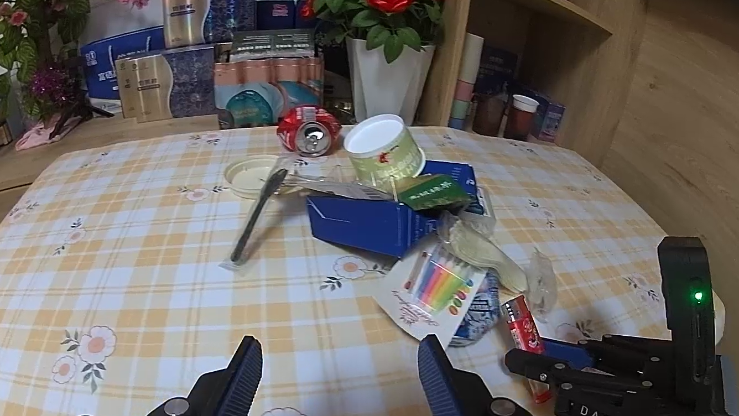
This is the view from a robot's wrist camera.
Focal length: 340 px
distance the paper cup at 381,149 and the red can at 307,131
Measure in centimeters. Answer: About 16.3 centimeters apart.
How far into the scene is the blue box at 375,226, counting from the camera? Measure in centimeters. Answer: It's roughly 28.2 centimeters from the lens.
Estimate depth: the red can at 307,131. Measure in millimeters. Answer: Estimated at 459 millimeters.
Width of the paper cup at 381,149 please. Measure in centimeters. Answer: Probably around 7.1 centimeters.
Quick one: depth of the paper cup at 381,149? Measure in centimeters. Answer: That's 33.7 centimeters.
